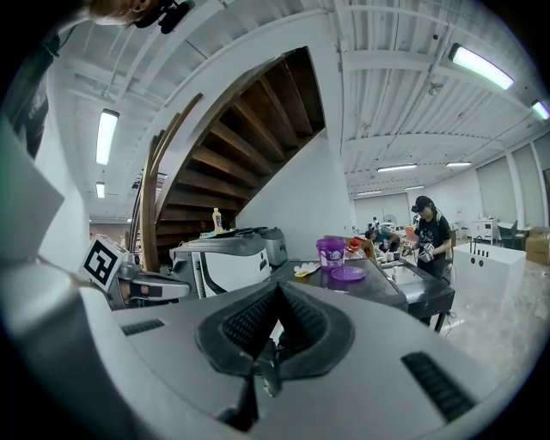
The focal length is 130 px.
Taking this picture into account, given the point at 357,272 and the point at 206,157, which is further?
the point at 206,157

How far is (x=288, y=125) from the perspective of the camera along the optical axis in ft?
4.407

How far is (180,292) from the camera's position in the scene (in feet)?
0.560

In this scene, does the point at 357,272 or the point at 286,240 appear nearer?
the point at 357,272

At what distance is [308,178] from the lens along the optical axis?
5.894ft

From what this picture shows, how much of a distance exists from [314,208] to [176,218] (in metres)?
1.793

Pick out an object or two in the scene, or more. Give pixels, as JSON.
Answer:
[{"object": "person", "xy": [428, 228]}]

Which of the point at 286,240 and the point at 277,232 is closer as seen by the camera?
the point at 277,232

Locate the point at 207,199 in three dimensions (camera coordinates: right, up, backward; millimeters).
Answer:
(-940, 246, -1589)

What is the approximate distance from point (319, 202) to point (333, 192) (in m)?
0.240

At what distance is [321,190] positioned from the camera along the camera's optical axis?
5.723ft

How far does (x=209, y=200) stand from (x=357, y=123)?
256.5cm

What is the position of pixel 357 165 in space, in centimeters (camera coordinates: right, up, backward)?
(226.9, 151.8, -324.2)

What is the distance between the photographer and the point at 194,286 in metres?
0.698

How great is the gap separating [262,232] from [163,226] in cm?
127.3

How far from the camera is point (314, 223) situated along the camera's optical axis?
5.813ft

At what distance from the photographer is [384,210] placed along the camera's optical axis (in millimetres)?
4109

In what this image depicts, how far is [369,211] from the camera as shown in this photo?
4.309 m
